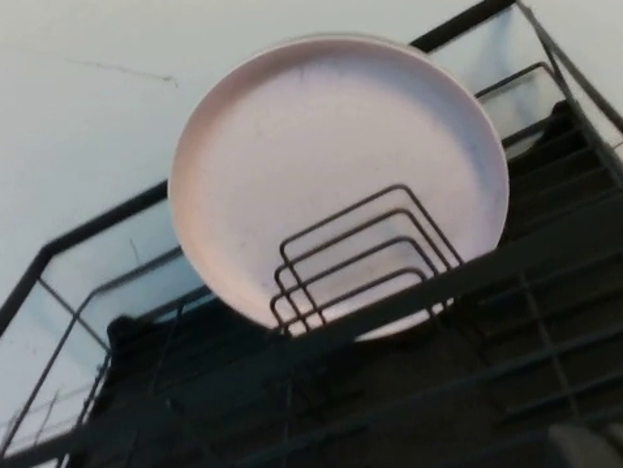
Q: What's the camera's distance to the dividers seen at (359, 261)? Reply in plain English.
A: About 496 millimeters from the camera.
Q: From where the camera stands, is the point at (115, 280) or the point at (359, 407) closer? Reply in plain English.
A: It's the point at (359, 407).
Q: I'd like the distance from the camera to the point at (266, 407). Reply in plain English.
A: Its depth is about 480 millimeters.
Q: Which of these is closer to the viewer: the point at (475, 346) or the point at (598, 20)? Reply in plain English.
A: Pretty sure it's the point at (475, 346).
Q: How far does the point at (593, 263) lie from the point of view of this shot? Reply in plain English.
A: Roughly 443 millimeters from the viewpoint.
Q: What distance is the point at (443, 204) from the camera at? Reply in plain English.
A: Looks like 481 millimeters.
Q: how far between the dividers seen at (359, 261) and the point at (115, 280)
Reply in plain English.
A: Just about 248 millimeters.
